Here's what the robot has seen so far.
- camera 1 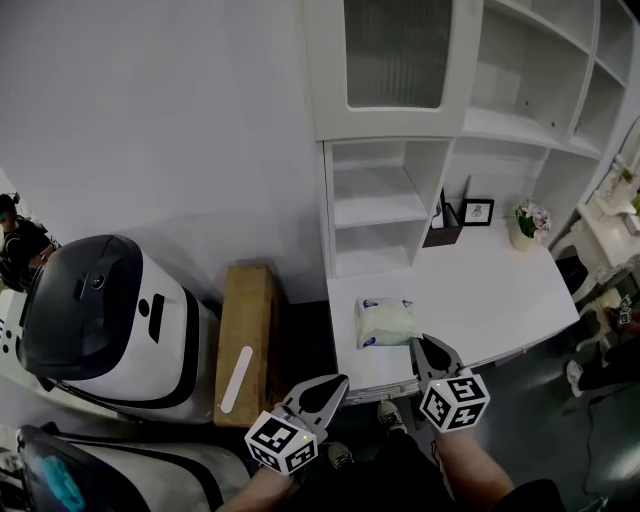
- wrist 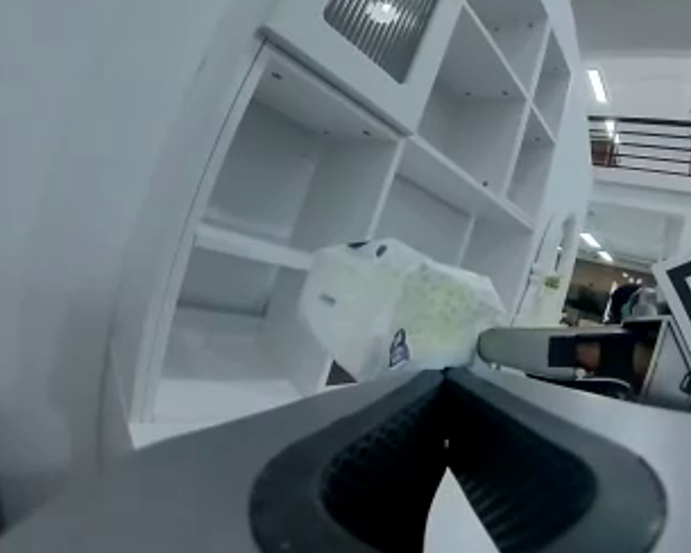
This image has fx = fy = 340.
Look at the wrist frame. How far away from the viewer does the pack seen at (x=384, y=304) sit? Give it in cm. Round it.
20
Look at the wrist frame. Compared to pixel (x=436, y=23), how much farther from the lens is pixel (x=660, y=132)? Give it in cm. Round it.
284
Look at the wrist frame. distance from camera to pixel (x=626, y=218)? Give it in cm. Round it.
375
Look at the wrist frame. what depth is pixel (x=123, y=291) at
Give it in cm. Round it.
38
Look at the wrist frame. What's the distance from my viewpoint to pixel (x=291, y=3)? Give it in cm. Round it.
34
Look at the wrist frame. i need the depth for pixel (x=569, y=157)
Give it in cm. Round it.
163
